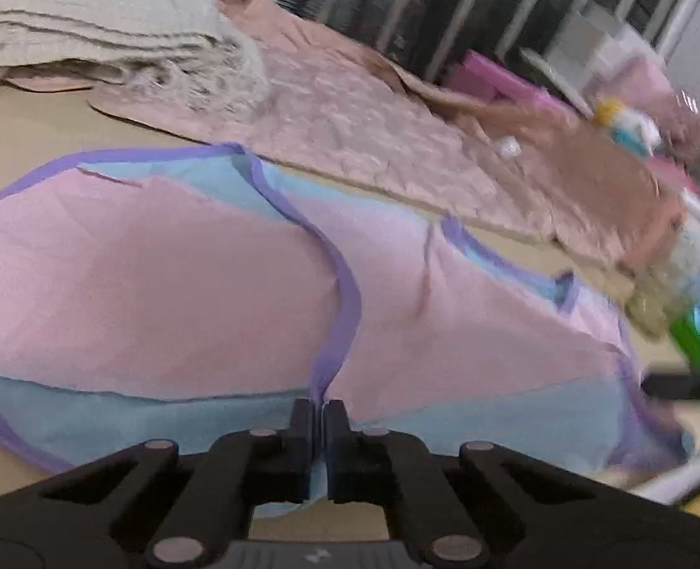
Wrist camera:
which farther the folded cream knit blanket seen at (97, 27) or the quilted pink garment seen at (385, 135):
the quilted pink garment
sensor-to-point (508, 8) distance:
868 millimeters
viewer distance to point (593, 280):
512 millimeters
which nearer point (288, 78) or point (337, 212):
point (337, 212)
z offset point (672, 25) from point (358, 238):
634 millimeters
